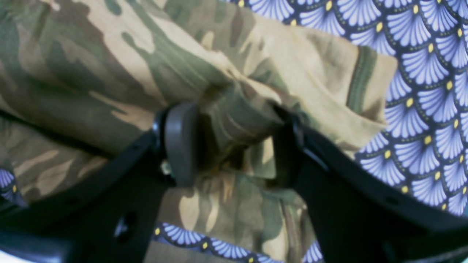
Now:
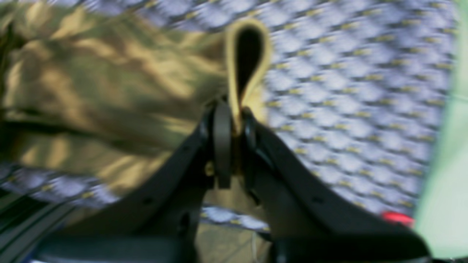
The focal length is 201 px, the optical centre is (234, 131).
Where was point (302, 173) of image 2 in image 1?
on the gripper
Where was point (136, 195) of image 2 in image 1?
on the gripper
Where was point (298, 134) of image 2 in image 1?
hidden
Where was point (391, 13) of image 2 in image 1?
out of view
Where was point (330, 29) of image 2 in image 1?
out of view
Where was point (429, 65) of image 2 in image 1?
out of view
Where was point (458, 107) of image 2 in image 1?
out of view
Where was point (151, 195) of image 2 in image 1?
on the gripper
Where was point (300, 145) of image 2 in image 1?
hidden
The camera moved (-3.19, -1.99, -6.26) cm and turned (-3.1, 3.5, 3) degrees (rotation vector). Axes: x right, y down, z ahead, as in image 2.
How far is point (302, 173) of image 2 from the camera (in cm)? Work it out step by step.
Same point in image 1: it moves with the camera, so can't triangulate
Depth ≈ 6.9 cm
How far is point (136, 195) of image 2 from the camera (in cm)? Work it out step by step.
Same point in image 1: it moves with the camera, so can't triangulate
Depth ≈ 6.0 cm
